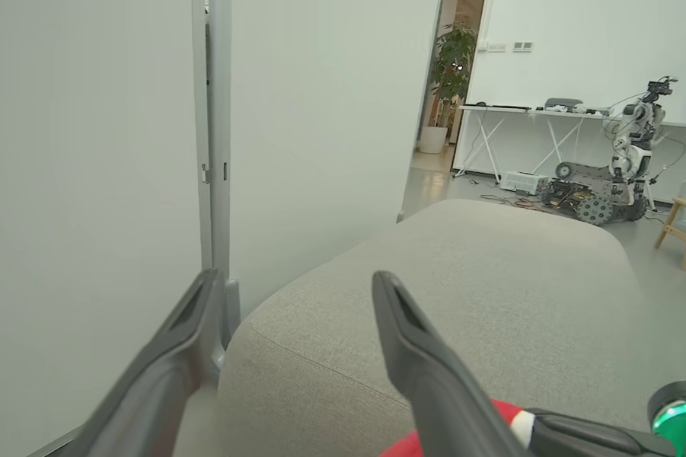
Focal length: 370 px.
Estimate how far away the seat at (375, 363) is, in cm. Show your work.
Actual span ~ 71.9 cm
Edges: (216, 408), (639, 289)
Apparent span = sqrt((639 - 216)**2 + (408 - 289)**2) = 439 px
Depth = focal length * actual span / apparent span = 370 * 71.9 / 439 = 60.6 cm
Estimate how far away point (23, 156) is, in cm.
46.1
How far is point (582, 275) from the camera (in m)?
0.65
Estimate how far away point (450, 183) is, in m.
3.76
